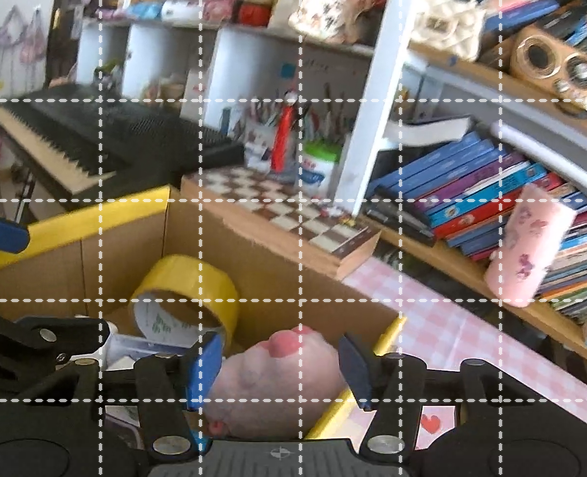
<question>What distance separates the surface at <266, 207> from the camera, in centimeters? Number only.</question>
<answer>51.0</answer>
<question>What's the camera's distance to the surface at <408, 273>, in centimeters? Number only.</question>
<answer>58.2</answer>
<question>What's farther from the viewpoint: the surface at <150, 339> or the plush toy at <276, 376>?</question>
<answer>surface at <150, 339></answer>
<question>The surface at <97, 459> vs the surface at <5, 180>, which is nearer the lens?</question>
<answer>surface at <97, 459></answer>
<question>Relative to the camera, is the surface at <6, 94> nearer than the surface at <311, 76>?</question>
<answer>No.</answer>
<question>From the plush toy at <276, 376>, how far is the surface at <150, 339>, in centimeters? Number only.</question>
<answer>14.4</answer>
